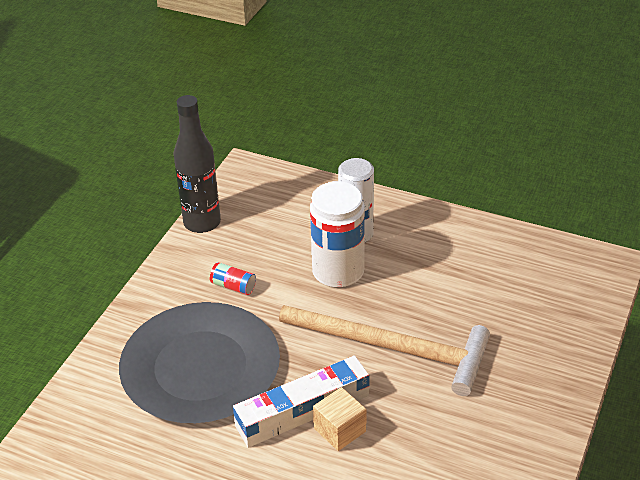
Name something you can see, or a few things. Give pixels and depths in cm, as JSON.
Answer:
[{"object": "plate", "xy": [198, 362], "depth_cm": 156.0}, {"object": "block", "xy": [339, 418], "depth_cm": 142.6}]

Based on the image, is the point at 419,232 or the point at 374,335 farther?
the point at 419,232

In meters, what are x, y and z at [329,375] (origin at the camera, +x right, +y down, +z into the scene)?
(0.013, 0.179, 1.485)

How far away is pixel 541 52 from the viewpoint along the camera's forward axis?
131.24 inches

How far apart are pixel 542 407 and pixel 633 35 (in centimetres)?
217.5

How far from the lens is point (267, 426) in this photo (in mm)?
1446

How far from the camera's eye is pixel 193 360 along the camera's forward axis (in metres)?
1.563

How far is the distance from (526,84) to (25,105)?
1.431 meters

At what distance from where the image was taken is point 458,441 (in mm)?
1454

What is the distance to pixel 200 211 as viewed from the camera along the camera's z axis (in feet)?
5.696

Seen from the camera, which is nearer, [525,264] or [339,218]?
[339,218]

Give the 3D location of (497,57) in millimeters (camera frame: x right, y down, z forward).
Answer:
(525, -539, 3319)

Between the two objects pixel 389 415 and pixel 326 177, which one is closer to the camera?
pixel 389 415

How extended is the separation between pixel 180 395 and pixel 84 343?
178 millimetres

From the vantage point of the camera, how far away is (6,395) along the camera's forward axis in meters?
2.405

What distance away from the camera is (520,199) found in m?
2.841

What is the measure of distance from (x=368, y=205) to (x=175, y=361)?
1.226 ft

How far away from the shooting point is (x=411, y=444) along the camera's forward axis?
145.3 centimetres
